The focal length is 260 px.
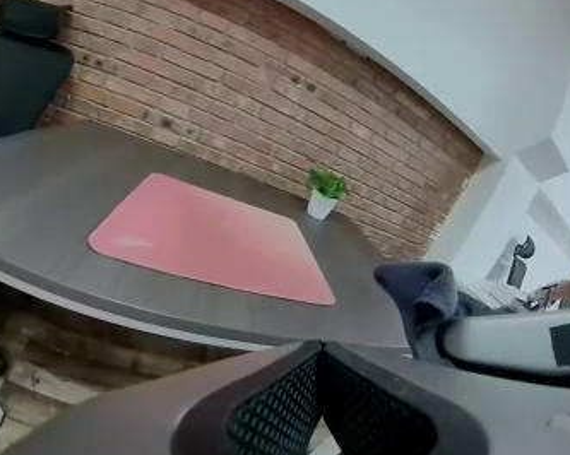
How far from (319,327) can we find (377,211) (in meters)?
0.964

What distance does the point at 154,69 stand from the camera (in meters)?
0.824

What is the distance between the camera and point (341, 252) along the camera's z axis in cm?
76.2

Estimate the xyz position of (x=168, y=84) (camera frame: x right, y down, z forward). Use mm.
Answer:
(-444, -524, 858)

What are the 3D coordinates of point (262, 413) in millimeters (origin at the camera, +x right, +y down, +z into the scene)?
(-8, 57, 70)

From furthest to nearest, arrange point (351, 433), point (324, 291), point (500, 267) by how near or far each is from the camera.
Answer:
point (500, 267)
point (324, 291)
point (351, 433)

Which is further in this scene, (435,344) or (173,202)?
(173,202)

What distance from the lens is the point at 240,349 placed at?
35.9 centimetres

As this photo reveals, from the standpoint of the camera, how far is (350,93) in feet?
3.193

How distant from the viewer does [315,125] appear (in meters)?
1.015

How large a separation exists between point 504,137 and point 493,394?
5.037 ft

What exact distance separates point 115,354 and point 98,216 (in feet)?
2.644

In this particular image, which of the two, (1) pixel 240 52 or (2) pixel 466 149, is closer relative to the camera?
(1) pixel 240 52

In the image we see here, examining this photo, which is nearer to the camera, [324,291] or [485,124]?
[324,291]

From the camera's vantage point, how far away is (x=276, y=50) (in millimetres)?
863

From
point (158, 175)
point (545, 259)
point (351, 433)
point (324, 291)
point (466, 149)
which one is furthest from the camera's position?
point (545, 259)

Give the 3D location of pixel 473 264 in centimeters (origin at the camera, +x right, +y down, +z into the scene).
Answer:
(111.3, 23.0, 128.5)

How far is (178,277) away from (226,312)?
90 mm

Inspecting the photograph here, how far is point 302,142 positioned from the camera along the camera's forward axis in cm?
103.6

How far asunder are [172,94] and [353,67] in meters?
0.723

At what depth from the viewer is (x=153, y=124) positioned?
0.908m

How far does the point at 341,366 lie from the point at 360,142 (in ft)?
3.676

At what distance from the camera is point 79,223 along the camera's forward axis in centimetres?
36.8
